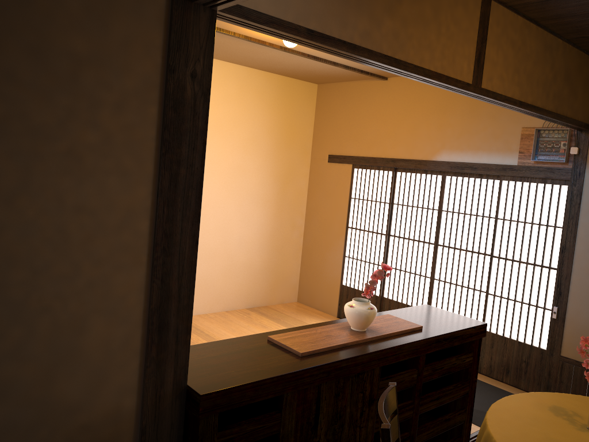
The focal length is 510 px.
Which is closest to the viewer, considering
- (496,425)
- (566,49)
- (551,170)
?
(496,425)

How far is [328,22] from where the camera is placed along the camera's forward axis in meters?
2.32

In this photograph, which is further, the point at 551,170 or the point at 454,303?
the point at 454,303

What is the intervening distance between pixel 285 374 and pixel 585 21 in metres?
3.06

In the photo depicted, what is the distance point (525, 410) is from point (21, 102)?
2.78m

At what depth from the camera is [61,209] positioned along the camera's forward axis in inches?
65.8

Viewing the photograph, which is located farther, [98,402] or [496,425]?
[496,425]

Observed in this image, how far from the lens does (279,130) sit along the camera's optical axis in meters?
6.70

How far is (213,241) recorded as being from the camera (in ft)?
20.5

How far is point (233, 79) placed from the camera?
6154 millimetres

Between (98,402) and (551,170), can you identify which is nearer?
(98,402)

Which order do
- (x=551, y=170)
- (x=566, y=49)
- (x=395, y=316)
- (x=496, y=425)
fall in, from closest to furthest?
(x=496, y=425) < (x=395, y=316) < (x=566, y=49) < (x=551, y=170)

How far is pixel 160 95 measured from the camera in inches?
72.7

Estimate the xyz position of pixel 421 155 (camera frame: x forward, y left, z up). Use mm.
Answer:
(5728, -1425, 574)

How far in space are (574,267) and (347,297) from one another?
2801 millimetres

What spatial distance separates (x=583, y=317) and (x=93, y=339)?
4.19 meters

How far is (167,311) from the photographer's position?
195cm

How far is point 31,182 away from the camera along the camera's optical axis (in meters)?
1.60

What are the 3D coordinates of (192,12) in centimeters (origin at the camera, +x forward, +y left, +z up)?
(187, 37, 71)

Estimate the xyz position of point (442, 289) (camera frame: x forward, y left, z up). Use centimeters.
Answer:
(762, -221, -125)

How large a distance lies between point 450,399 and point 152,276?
2242mm

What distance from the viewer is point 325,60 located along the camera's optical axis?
17.8ft

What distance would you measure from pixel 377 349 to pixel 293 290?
4.55 metres
